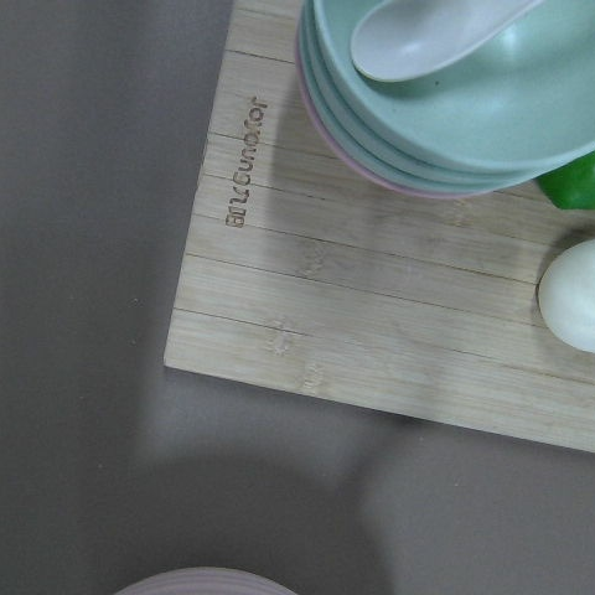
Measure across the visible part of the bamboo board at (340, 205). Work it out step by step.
True span ≈ 20.3 cm
Edge pixels: (200, 177), (563, 250)
Span in the image = sqrt((563 - 200)^2 + (250 - 177)^2) = 370 px
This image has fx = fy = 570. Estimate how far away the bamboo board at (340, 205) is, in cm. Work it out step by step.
Depth = focal length * true span / span in the image = 570 * 20.3 / 370 = 31.3 cm
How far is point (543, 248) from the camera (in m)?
0.313
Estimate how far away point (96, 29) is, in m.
0.324
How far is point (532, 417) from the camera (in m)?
0.320
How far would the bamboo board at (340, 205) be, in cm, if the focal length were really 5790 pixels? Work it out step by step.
Depth = focal length * true span / span in the image = 5790 * 20.3 / 370 = 317.7 cm
